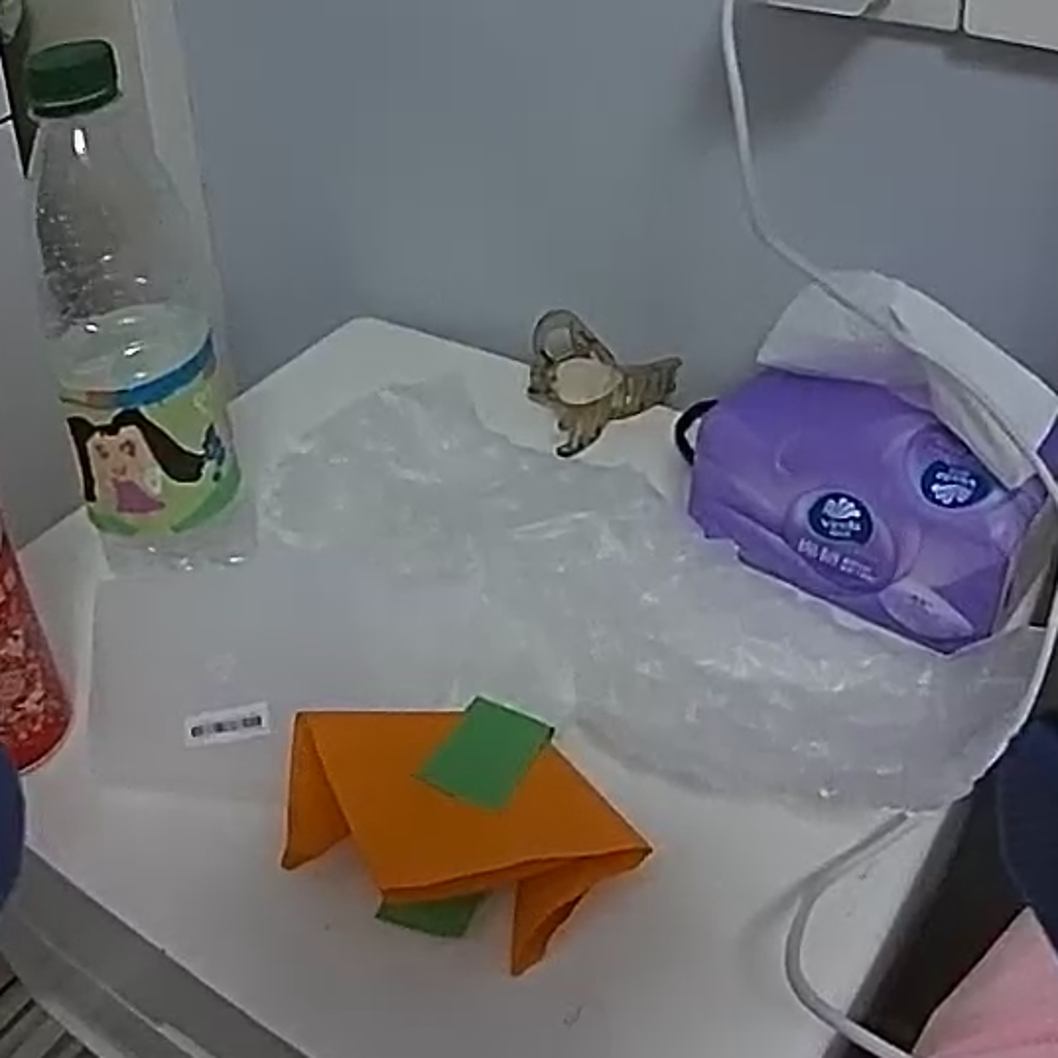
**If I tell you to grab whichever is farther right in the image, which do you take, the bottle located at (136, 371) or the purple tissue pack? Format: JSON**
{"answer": "the purple tissue pack"}

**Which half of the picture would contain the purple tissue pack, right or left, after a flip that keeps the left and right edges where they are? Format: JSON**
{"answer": "right"}

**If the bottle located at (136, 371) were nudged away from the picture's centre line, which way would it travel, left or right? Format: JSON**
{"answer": "left"}

